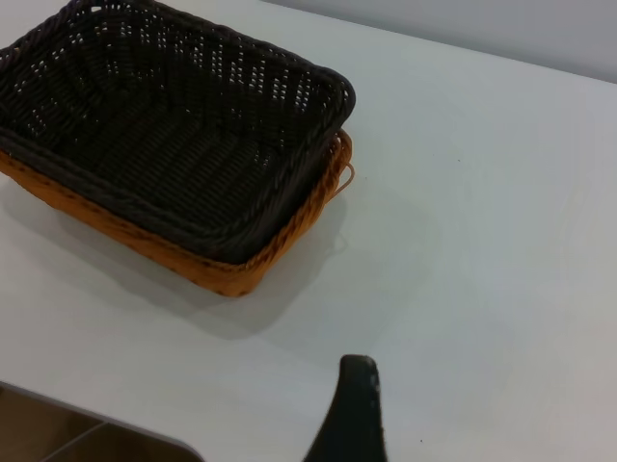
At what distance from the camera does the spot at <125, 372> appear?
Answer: I'd estimate 48.9 centimeters.
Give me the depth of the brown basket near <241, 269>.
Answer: Somewhere near 44.7 centimeters.
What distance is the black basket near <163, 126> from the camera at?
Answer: Roughly 61.1 centimeters.
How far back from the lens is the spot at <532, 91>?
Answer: Maybe 71.6 centimeters.
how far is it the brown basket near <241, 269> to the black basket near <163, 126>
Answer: I get 23.7 centimeters.
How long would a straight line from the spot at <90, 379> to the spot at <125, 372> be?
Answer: Around 2.8 centimeters, point to point.
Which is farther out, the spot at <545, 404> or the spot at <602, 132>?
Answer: The spot at <602, 132>, I'd say.
